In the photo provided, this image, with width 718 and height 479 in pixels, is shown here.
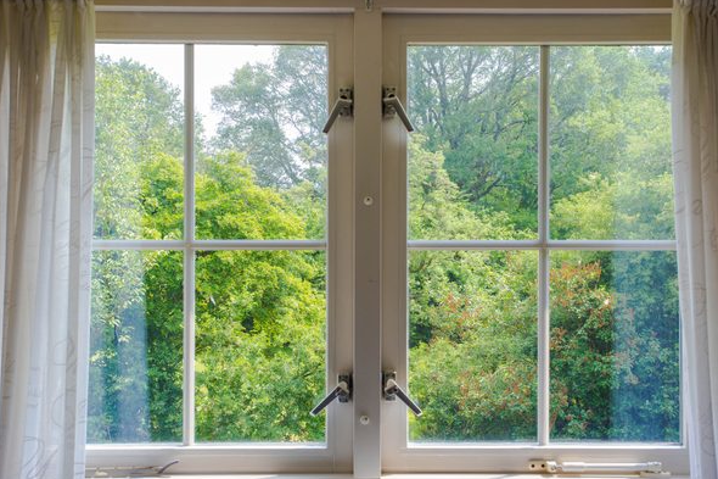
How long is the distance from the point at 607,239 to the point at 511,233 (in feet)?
0.78

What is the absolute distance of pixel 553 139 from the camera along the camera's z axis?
1.40 meters

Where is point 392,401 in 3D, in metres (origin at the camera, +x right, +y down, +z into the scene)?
(0.08, 0.40, 1.40)

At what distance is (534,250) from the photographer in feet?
4.60

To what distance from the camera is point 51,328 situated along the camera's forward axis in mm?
1237

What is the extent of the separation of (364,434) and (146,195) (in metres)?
0.78

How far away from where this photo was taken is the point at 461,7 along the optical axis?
134 centimetres

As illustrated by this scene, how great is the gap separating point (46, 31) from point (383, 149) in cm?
79

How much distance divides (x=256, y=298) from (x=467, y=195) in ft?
1.91

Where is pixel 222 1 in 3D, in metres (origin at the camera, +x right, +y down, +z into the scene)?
(-0.32, -0.56, 1.34)

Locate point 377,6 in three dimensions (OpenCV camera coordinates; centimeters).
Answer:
(4, -55, 134)

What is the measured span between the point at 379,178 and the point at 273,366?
0.53m

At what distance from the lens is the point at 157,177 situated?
55.2 inches

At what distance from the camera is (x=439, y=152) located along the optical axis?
4.61 feet

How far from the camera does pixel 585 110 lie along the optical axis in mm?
1399

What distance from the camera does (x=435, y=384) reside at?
1.41m

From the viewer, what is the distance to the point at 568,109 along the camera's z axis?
140 centimetres

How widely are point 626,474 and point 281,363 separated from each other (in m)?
0.89
